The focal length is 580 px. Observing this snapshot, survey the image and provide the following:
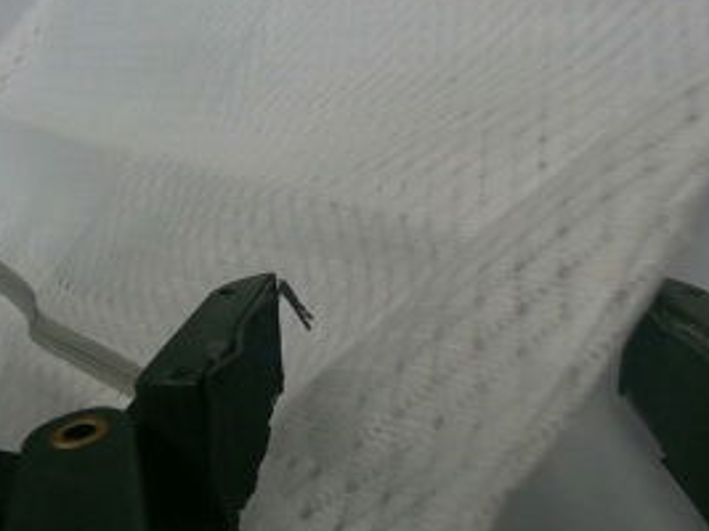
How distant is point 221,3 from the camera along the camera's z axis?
0.815 feet

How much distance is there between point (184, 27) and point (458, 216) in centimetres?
17.6

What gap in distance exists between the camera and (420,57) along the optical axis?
18.4 cm

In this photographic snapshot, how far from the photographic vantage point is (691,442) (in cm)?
7.6

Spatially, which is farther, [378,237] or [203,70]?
[203,70]

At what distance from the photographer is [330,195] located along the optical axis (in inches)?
6.97

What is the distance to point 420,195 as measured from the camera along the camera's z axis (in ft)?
0.522

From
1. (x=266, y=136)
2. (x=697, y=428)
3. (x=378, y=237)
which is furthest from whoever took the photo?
(x=266, y=136)

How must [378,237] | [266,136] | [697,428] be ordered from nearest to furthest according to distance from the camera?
[697,428], [378,237], [266,136]

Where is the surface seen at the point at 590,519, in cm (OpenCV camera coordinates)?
(4.8, 5.2, 11.2)

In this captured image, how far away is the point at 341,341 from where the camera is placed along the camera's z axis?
153 millimetres

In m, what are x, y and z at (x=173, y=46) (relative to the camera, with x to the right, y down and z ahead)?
(-0.077, -0.095, 0.258)

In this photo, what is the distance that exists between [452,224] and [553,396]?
0.072 meters

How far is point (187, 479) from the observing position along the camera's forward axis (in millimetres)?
71

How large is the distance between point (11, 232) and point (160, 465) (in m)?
0.246

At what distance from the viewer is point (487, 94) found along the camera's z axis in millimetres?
165

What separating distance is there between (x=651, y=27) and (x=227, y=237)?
0.139m

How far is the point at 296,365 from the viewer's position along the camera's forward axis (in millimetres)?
161

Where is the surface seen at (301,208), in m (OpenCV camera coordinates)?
(-0.016, -0.018, 0.182)

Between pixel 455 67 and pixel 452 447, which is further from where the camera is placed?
pixel 455 67

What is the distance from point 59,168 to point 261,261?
0.143 m

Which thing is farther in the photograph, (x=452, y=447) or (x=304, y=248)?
(x=304, y=248)

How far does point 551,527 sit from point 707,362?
0.200 ft
